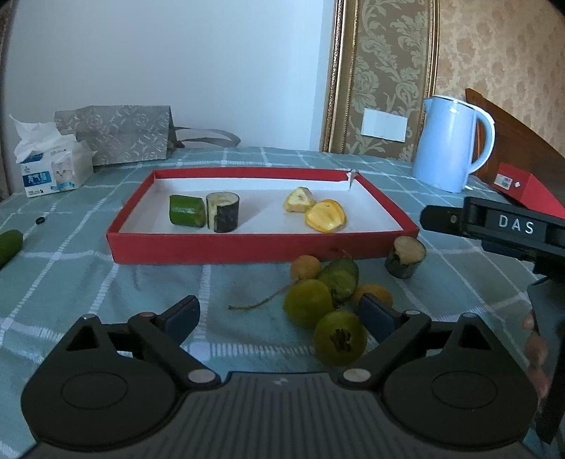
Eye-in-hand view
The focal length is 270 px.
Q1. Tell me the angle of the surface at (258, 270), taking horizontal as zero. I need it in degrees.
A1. 0 deg.

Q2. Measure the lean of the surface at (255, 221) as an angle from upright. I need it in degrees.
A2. 89 deg.

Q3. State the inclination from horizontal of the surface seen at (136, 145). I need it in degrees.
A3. 57 deg.

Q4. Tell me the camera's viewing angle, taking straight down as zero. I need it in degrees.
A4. 61 deg.

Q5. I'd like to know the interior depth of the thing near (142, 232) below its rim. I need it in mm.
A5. 31 millimeters.

